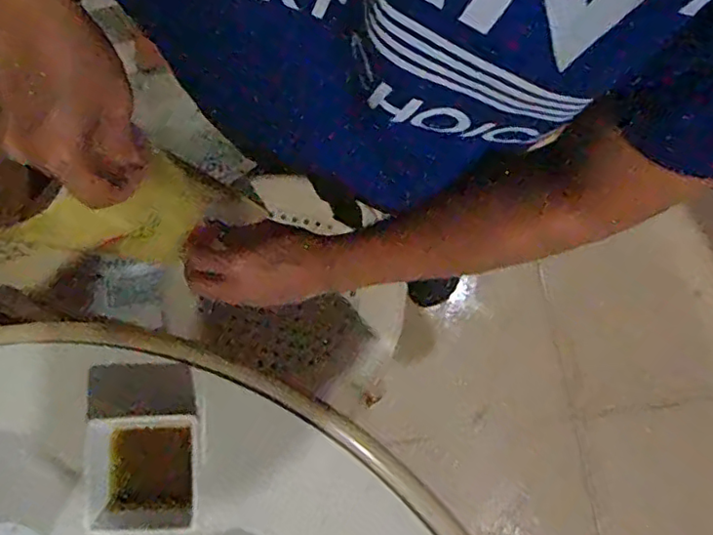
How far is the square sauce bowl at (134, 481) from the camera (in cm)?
45.6
